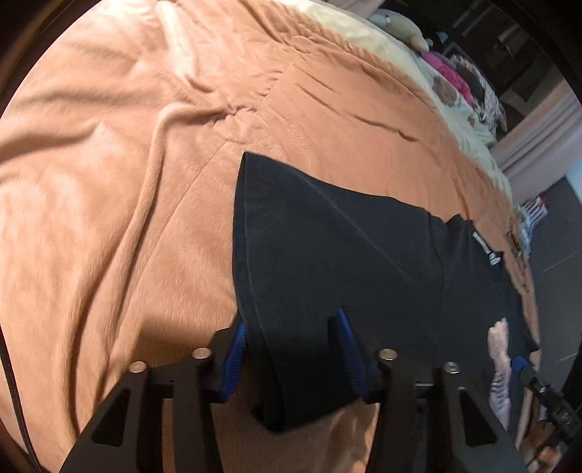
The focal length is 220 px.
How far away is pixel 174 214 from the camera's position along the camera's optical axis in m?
0.118

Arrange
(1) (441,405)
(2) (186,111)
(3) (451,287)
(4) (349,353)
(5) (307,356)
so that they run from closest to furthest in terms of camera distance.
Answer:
(1) (441,405) → (4) (349,353) → (5) (307,356) → (2) (186,111) → (3) (451,287)

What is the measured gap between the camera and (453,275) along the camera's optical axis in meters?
0.211

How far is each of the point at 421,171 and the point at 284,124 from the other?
232 mm

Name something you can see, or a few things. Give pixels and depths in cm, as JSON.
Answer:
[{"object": "orange bedspread", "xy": [127, 182], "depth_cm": 11.0}, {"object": "black T-shirt", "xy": [346, 237], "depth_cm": 15.5}]

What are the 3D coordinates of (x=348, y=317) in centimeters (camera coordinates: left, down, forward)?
(-2.6, 3.0, 10.1)

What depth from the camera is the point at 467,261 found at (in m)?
0.245

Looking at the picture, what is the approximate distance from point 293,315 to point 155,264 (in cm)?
7.9

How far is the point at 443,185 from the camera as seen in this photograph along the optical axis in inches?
12.68

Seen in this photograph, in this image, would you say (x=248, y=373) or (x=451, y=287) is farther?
(x=451, y=287)

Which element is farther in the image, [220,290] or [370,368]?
[220,290]

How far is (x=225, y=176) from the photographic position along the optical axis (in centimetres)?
14.5

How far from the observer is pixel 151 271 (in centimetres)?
10.1

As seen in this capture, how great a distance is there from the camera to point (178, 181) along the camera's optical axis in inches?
5.03

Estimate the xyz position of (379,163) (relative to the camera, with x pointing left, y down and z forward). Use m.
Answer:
(-0.105, -0.108, 0.244)

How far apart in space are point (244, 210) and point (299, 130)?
12.5 centimetres

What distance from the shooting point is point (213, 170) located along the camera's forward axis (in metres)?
0.142

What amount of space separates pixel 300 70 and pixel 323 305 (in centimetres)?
37.4
